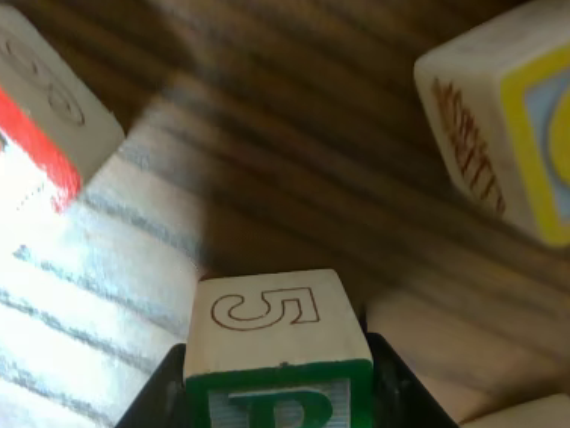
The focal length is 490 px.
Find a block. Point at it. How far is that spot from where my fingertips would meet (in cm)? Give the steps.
Where the fingertips would meet: at (264, 384), depth ≈ 9.5 cm
Block: at (278, 356), depth ≈ 7.7 cm
Ahead = object depth - fingertip depth = 7.7 - 9.5 = -1.8 cm
Right of the fingertips ≈ 0.2 cm
Down from the fingertips ≈ -1.1 cm
Straight-line distance = √(ahead² + right² + down²) = √((-1.8)² + 0.2² + (-1.1)²) = 2.1 cm
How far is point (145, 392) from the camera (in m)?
0.075
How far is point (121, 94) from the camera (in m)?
0.089
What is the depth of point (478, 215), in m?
0.105
